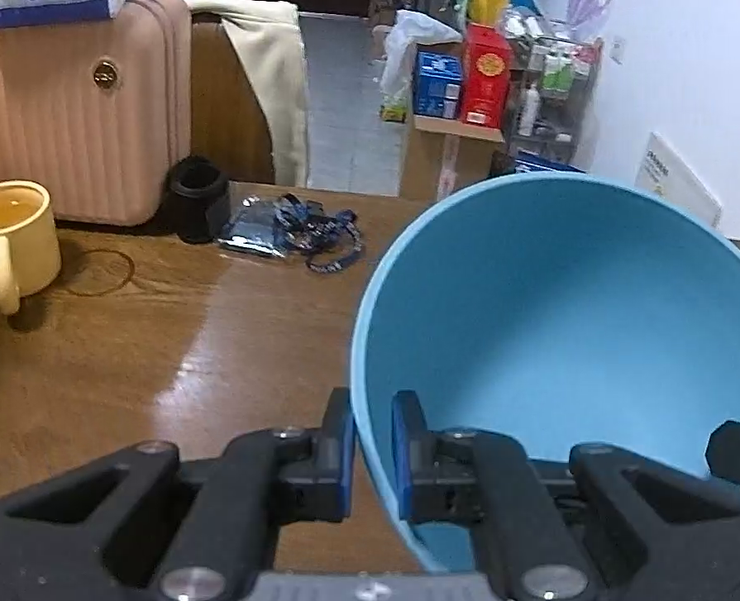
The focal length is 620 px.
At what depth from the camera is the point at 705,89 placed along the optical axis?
51.66 inches

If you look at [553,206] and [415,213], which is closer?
[553,206]

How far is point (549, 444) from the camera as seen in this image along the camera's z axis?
0.700 feet

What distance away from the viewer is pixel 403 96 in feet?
7.529

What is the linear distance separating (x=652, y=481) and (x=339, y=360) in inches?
17.63

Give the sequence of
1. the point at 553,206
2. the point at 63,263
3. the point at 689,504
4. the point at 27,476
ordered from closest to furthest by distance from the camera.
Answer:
the point at 689,504 → the point at 553,206 → the point at 27,476 → the point at 63,263

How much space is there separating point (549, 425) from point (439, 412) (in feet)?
0.142

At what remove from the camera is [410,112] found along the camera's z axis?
82.40 inches

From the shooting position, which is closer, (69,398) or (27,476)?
(27,476)

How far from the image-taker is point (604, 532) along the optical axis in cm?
8.0

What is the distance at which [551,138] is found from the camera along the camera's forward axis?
7.288 ft

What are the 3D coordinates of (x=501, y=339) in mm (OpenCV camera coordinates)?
(47, 14, 220)

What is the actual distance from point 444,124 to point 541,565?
205.1 cm

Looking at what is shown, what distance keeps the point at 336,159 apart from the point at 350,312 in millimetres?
2114

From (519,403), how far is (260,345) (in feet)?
1.140

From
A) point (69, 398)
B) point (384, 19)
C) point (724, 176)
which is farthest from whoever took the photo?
point (384, 19)

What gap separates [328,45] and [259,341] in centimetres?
386.5

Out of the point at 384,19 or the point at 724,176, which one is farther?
the point at 384,19

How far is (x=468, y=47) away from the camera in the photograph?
2020 millimetres

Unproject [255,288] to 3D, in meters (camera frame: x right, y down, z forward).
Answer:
(-0.111, -0.011, 0.593)

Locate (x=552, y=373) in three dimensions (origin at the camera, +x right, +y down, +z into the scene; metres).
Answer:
(0.068, 0.028, 0.222)

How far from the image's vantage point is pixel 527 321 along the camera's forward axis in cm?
22.1

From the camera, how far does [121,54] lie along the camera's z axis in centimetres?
50.7
